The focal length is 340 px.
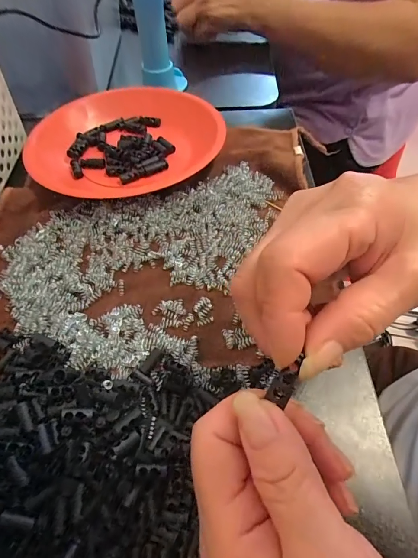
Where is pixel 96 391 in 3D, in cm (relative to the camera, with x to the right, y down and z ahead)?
(-7.3, 7.3, 22.0)

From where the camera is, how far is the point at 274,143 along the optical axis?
368mm

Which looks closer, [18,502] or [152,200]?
[18,502]

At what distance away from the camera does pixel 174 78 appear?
44.4 cm

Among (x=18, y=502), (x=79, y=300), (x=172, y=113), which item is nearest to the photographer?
(x=18, y=502)

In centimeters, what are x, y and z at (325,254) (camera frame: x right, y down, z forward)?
(4.3, -0.9, 12.6)

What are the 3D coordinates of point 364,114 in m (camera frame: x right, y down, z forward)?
(0.305, -0.322, 0.666)

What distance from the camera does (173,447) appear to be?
202 mm

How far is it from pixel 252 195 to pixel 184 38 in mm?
390

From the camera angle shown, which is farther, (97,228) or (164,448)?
(97,228)

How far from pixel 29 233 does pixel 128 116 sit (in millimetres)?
194

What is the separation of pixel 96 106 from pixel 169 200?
0.191m

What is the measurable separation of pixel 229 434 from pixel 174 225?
205 millimetres

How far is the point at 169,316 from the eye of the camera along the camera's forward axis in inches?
10.07

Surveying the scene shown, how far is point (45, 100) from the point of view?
1.522 feet

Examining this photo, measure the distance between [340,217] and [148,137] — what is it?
30.0cm

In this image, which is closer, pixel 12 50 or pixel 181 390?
pixel 181 390

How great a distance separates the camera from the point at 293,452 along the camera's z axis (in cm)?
12.0

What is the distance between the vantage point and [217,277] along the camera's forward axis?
0.273m

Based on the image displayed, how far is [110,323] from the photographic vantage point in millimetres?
249

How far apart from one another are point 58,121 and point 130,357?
29.7 centimetres

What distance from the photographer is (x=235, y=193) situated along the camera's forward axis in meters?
0.322

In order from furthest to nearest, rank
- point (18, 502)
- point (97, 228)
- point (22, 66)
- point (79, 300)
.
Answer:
1. point (22, 66)
2. point (97, 228)
3. point (79, 300)
4. point (18, 502)
